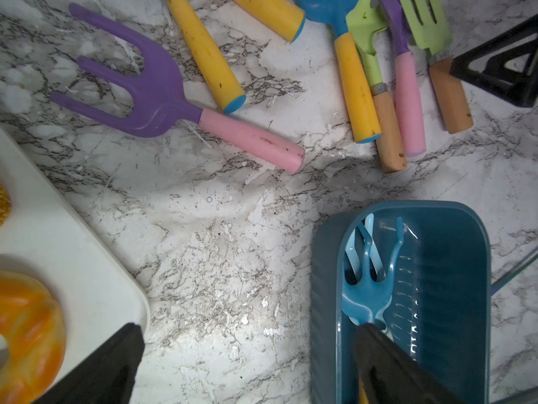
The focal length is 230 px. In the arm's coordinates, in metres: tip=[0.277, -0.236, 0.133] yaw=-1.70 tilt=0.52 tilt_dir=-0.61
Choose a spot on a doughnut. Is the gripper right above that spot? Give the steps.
Doughnut: pixel (1, 300)
Spot straight below the gripper: (211, 261)
Gap right in the image ≈ -0.148 m
Gap up in the image ≈ -0.010 m
Image right, in the arm's axes = (cos(yaw), sin(yaw)) = (cos(-1.70), sin(-1.70)) = (-0.129, -0.992)
Image up, in the arm's axes = (-sin(yaw), cos(yaw)) = (0.992, -0.129)
Move = gap right × image right + gap up × image up = -0.148 × (-0.129, -0.992) + (-0.010) × (0.992, -0.129) = (0.009, 0.148) m
Target = tip + move = (0.277, -0.236) + (0.009, 0.148) = (0.286, -0.088) m
Length of the move = √(0.009² + 0.148²) = 0.148 m
Lined up (within 0.02 m)? 0.148 ≥ 0.02, so no
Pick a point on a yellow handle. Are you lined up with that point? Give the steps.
Yellow handle: pixel (364, 121)
Spot straight below the gripper: (211, 261)
Gap right in the image ≈ 0.151 m
Gap up in the image ≈ 0.127 m
Image right, in the arm's axes = (cos(yaw), sin(yaw)) = (cos(-1.70), sin(-1.70)) = (-0.129, -0.992)
Image up, in the arm's axes = (-sin(yaw), cos(yaw)) = (0.992, -0.129)
Move = gap right × image right + gap up × image up = 0.151 × (-0.129, -0.992) + 0.127 × (0.992, -0.129) = (0.107, -0.166) m
Target = tip + move = (0.277, -0.236) + (0.107, -0.166) = (0.384, -0.402) m
Length of the move = √(0.107² + (-0.166)²) = 0.197 m
Lined up (within 0.02 m)? 0.197 ≥ 0.02, so no
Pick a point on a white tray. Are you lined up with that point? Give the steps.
White tray: pixel (43, 243)
Spot straight below the gripper: (211, 261)
Gap right in the image ≈ -0.134 m
Gap up in the image ≈ 0.023 m
Image right, in the arm's axes = (cos(yaw), sin(yaw)) = (cos(-1.70), sin(-1.70)) = (-0.129, -0.992)
Image up, in the arm's axes = (-sin(yaw), cos(yaw)) = (0.992, -0.129)
Move = gap right × image right + gap up × image up = -0.134 × (-0.129, -0.992) + 0.023 × (0.992, -0.129) = (0.040, 0.130) m
Target = tip + move = (0.277, -0.236) + (0.040, 0.130) = (0.317, -0.106) m
Length of the move = √(0.040² + 0.130²) = 0.136 m
Lined up (within 0.02 m)? 0.136 ≥ 0.02, so no
